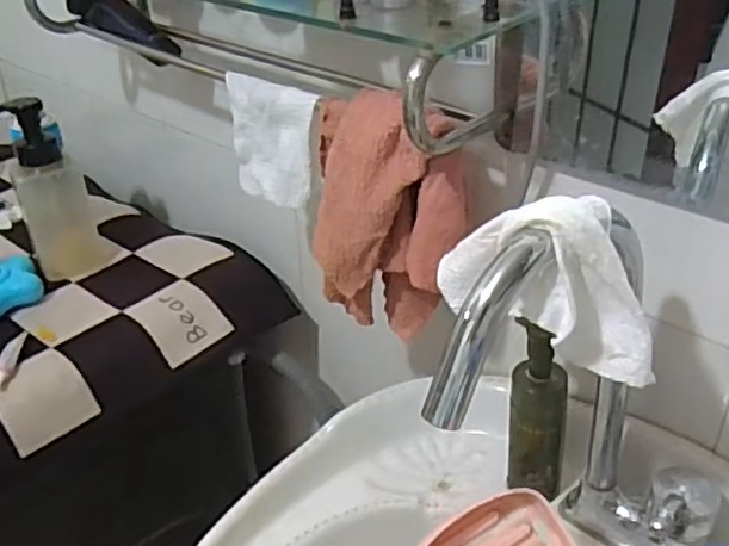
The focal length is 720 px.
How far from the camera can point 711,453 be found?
23.05 inches

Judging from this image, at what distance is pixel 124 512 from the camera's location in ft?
2.816

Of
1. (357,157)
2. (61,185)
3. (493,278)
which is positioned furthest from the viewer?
(61,185)

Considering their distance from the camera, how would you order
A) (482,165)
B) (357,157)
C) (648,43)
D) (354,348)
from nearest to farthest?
(357,157)
(482,165)
(648,43)
(354,348)

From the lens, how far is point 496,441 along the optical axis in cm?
68.0

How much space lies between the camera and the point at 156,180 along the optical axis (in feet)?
3.591

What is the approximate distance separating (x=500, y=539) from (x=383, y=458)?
31.2cm

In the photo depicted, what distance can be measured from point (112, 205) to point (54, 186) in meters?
0.143

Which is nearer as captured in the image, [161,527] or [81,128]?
[161,527]

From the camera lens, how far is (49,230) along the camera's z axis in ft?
2.739

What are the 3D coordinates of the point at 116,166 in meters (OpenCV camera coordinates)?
(-0.375, -0.161, 1.105)

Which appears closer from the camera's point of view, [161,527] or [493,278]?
[493,278]

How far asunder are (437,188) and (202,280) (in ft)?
1.288

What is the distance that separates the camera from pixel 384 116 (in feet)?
1.763

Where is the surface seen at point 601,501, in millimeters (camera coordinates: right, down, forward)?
(196, 188, 589)

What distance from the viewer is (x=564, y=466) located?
2.097 ft

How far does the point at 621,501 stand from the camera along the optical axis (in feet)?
1.903

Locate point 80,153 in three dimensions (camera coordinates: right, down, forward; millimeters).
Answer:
(-431, -182, 1113)

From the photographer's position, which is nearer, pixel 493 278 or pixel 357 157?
pixel 493 278

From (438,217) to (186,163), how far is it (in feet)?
2.030

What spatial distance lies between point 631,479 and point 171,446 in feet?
1.771

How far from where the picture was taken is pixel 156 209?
1036mm

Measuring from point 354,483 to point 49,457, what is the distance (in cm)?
34.5
